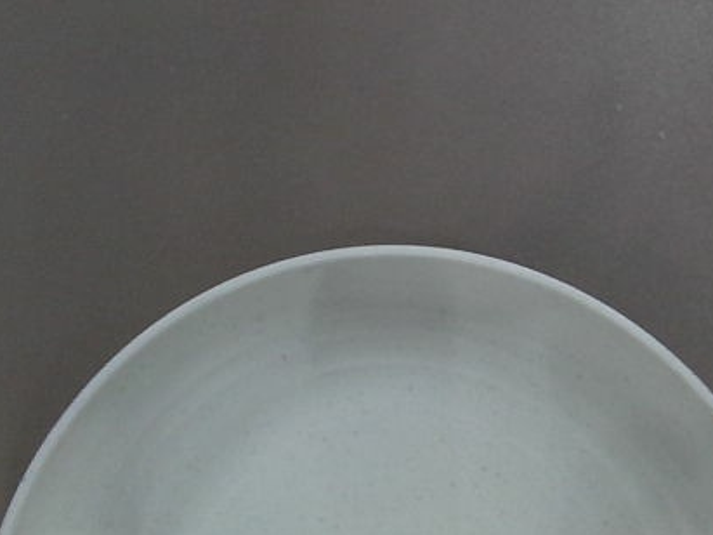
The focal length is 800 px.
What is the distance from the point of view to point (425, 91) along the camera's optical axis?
0.783 feet

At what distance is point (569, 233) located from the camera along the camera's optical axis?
0.225 metres

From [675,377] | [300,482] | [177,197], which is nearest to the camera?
[675,377]

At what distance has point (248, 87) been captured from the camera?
0.244 meters

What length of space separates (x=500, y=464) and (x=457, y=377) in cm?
2.5

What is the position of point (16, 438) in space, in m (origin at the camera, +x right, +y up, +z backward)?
(-0.095, -0.048, -0.226)

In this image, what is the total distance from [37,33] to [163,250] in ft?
0.269

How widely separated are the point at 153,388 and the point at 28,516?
42 mm

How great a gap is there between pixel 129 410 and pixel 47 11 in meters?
0.132

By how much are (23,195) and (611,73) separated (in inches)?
6.95

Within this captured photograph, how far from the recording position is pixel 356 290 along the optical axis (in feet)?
0.673

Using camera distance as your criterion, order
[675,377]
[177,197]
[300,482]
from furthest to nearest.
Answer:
[177,197], [300,482], [675,377]

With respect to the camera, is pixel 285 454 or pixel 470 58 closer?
pixel 285 454

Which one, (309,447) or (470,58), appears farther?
(470,58)

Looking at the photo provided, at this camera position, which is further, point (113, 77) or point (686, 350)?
point (113, 77)

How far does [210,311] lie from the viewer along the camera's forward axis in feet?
0.660

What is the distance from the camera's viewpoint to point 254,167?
0.238 meters

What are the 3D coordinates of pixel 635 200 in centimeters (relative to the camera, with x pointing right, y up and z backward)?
(7.9, 1.9, -22.5)

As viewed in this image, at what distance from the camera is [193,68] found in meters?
0.247

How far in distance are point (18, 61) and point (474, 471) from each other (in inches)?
7.23

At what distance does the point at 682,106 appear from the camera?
9.08 inches

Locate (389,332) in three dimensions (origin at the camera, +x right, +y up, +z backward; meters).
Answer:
(0.009, -0.017, -0.211)

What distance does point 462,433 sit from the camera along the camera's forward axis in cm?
20.9
